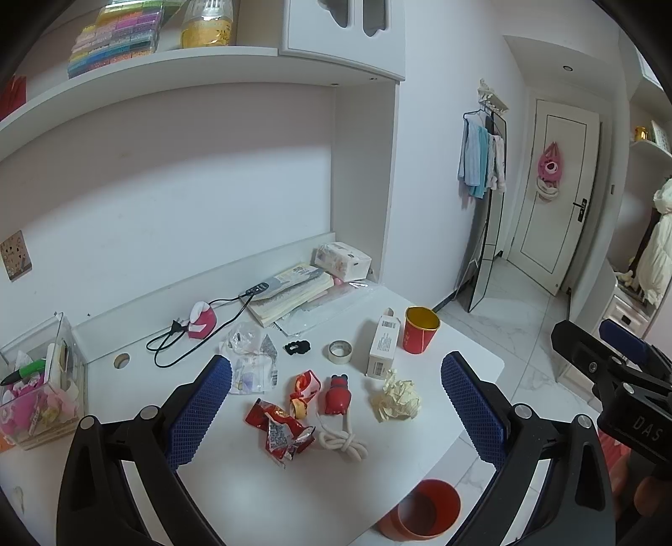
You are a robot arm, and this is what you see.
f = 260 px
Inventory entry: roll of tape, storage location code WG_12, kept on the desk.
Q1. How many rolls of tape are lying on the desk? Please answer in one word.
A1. One

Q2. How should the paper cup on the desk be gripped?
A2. Grip it gently around its sides so that the cup is not crushed.

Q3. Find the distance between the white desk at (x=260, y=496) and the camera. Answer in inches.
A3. 10.2 inches

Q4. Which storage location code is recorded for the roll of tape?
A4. Location code WG_12

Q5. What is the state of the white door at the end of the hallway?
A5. It is shut.

